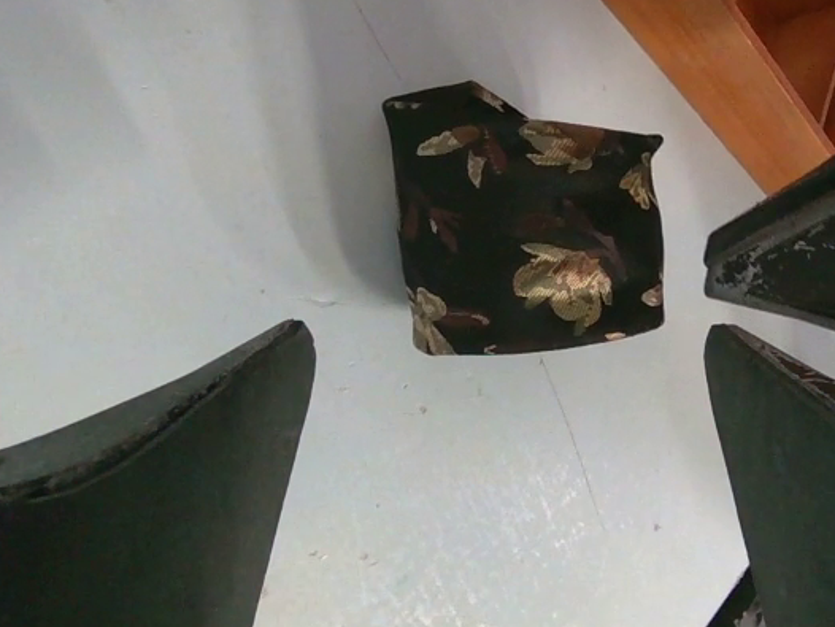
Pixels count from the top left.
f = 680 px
The distance from the fingertips to the fabric at (x=531, y=235) is 0.048 meters.
